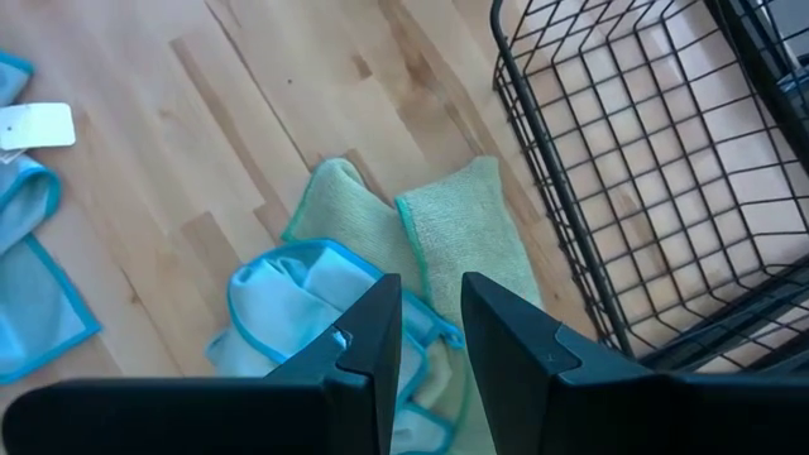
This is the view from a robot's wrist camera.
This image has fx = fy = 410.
### Would the gripper have to move left or right to meet the green towel located at (462,228)?
right

### how far in front of the tool tip is the green towel located at (462,228), along the approach
Answer in inches. Number only.
6.8

